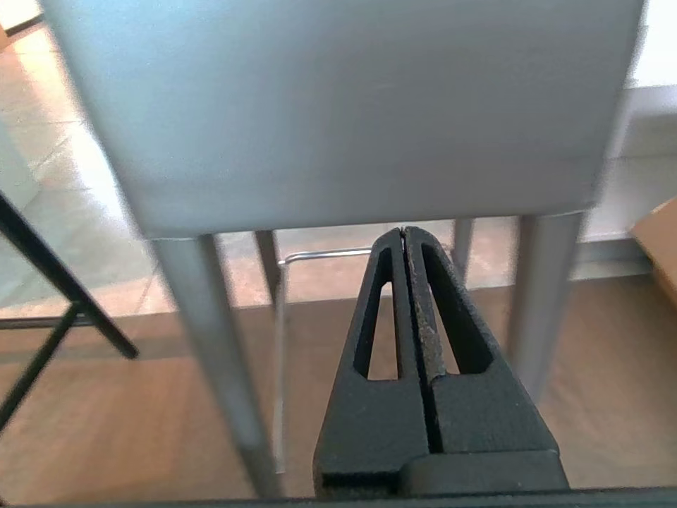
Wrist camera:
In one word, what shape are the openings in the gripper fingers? Triangular
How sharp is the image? Somewhat blurry
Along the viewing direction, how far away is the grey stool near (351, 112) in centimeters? 30.7
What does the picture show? A closed black gripper points toward a grey piece of furniture with legs, standing on a brown floor.
